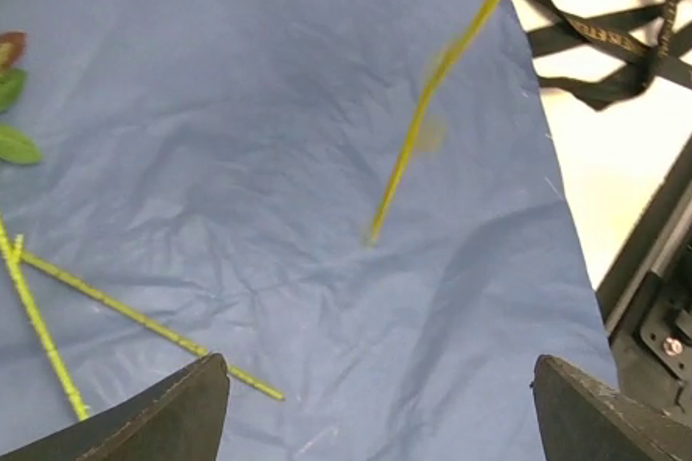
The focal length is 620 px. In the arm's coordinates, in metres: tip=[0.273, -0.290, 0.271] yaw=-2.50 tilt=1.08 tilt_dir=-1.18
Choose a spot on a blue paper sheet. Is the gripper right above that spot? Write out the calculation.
Blue paper sheet: at (224, 63)
Spot straight below the gripper: (216, 377)
Gap right in the image ≈ -0.004 m
Gap up in the image ≈ 0.204 m
Image right, in the arm's axes = (cos(yaw), sin(yaw)) = (cos(-2.50), sin(-2.50)) = (-0.801, -0.598)
Image up, in the arm's axes = (-sin(yaw), cos(yaw)) = (0.598, -0.801)
Move = gap right × image right + gap up × image up = -0.004 × (-0.801, -0.598) + 0.204 × (0.598, -0.801) = (0.125, -0.161) m
New position = tip + move = (0.273, -0.290) + (0.125, -0.161) = (0.398, -0.451) m
Distance to move = √(0.125² + (-0.161)²) = 0.204 m
Lined up (within 0.02 m)? 0.204 ≥ 0.02, so no
